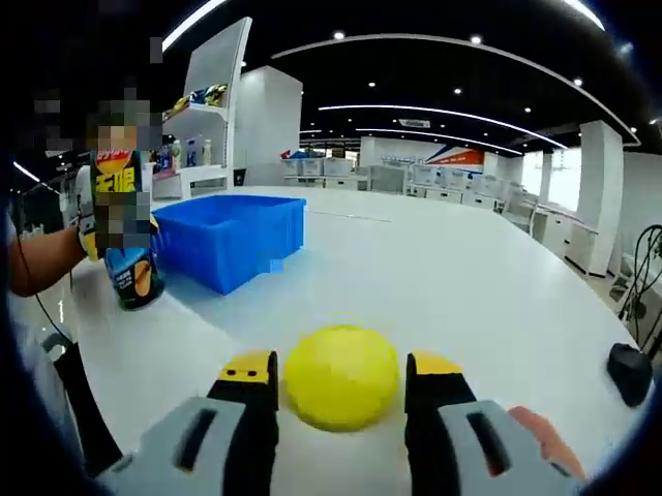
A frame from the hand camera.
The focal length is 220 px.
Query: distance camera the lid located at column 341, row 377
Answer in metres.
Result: 0.08 metres
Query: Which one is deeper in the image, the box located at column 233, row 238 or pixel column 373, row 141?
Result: pixel column 373, row 141
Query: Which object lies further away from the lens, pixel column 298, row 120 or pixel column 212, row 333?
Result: pixel column 298, row 120
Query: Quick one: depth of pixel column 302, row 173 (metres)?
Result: 2.71 metres
